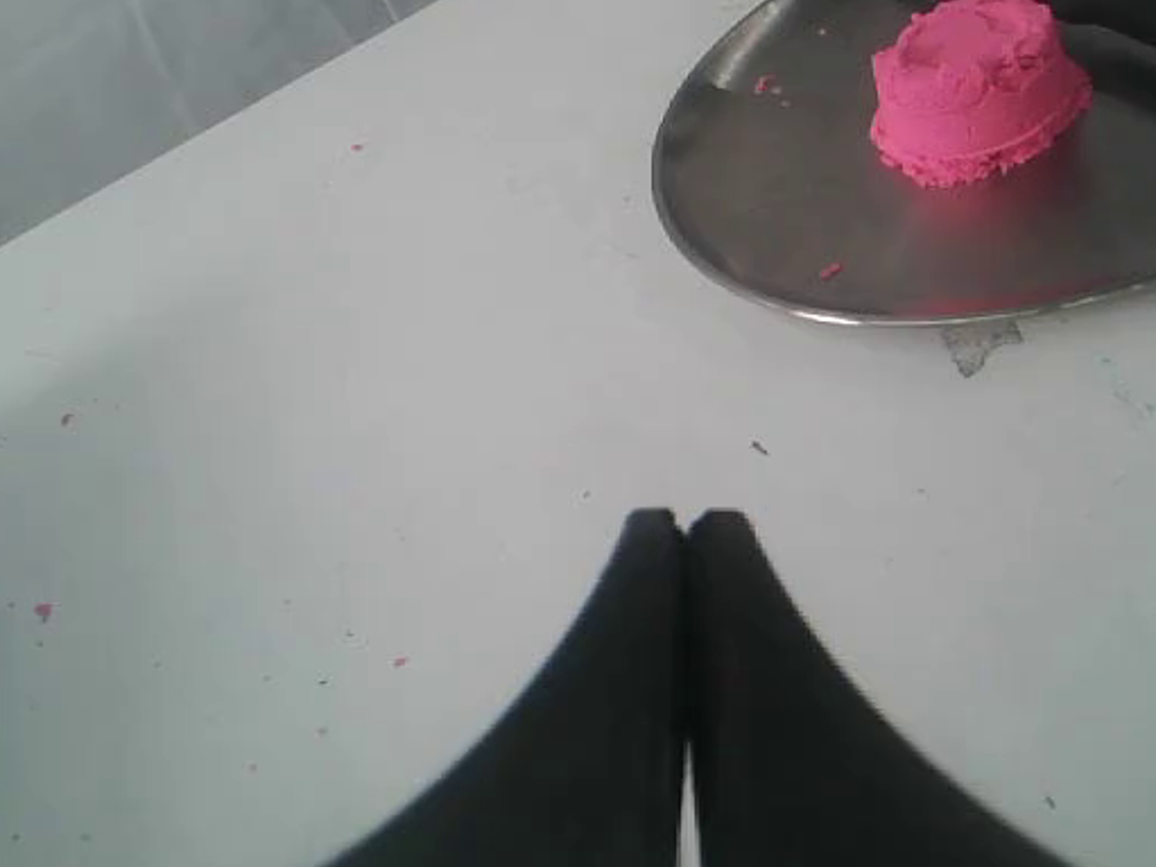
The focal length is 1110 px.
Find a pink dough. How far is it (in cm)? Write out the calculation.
Pixel: (980, 87)
Edge pixels: (870, 131), (1063, 48)
Apparent span = sqrt((1063 - 870)**2 + (131 - 48)**2) = 210 px
Real span ~ 7.0 cm
Distance from the camera = focal length * real span / apparent span = 1110 * 7.0 / 210 = 37.0 cm
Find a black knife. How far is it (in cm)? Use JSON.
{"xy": [1152, 21], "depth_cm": 36.8}
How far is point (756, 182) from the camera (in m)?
0.415
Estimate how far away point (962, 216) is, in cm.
37.2
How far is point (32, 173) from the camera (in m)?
0.784
